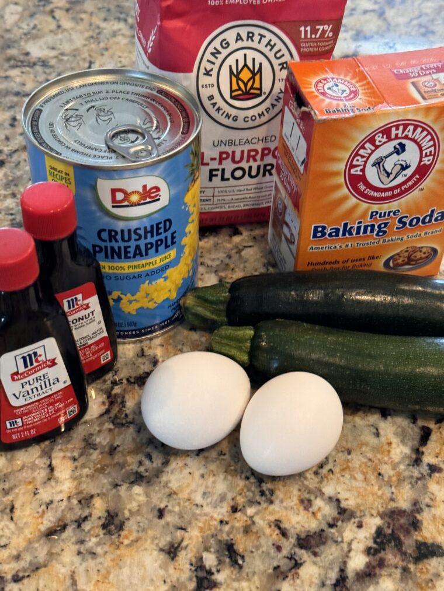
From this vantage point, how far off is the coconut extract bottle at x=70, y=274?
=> Around 47.5 cm.
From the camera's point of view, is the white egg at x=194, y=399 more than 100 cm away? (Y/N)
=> N.
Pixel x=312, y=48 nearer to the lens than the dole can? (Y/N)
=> N.
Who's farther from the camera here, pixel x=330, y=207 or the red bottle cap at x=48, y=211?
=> Pixel x=330, y=207 sits farther back.
